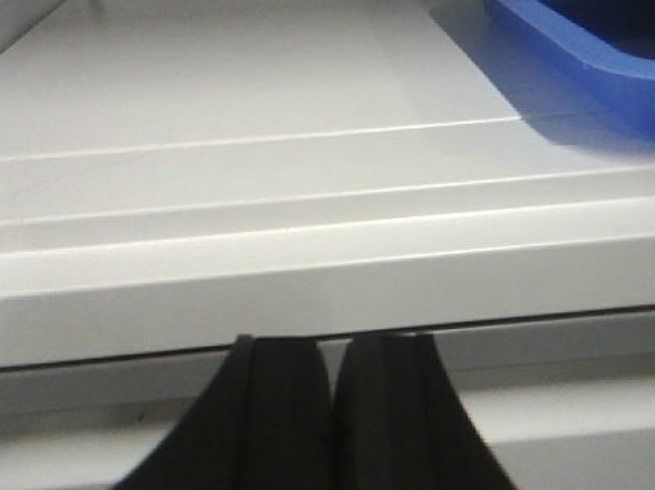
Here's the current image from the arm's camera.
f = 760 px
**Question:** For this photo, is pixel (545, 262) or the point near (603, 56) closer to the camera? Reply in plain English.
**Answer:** Between pixel (545, 262) and the point near (603, 56), the one that comes first in depth is pixel (545, 262).

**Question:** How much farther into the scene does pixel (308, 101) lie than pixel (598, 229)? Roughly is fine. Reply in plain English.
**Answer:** The depth of pixel (308, 101) exceeds that of pixel (598, 229) by 0.10 meters.

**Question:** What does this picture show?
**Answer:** A close view of a white shelf-like surface with a ridged front edge, with part of a plastic container at the upper right and dark gripper fingers at the bottom.

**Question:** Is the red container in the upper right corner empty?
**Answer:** The container is blue, not red; its contents can't be seen.

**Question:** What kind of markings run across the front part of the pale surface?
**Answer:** Several roughly parallel ridges or creases run from side to side along it.

